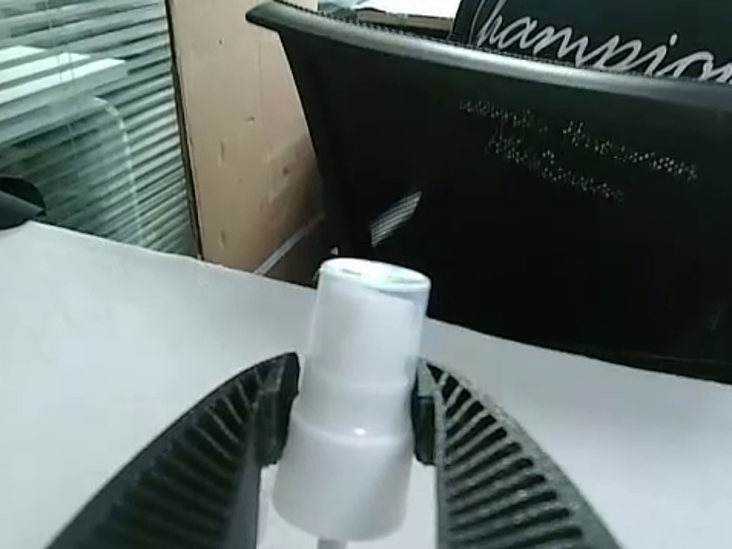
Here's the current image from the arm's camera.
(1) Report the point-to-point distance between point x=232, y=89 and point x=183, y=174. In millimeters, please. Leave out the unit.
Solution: 176
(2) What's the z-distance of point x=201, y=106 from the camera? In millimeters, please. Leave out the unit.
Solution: 1172
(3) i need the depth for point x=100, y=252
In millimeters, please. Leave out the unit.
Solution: 565
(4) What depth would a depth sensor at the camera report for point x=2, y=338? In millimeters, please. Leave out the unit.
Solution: 458
